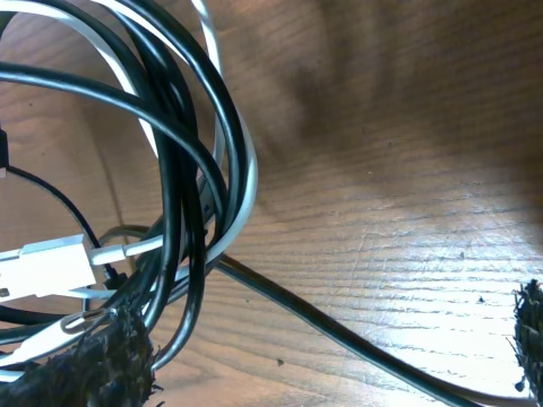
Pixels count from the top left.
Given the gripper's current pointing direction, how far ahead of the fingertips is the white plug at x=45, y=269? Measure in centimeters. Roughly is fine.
4 centimeters.

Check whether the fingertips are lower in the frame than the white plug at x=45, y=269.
Yes.

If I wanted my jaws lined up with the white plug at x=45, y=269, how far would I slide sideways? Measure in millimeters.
102 millimeters left.

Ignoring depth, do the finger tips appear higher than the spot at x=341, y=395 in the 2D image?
Yes.

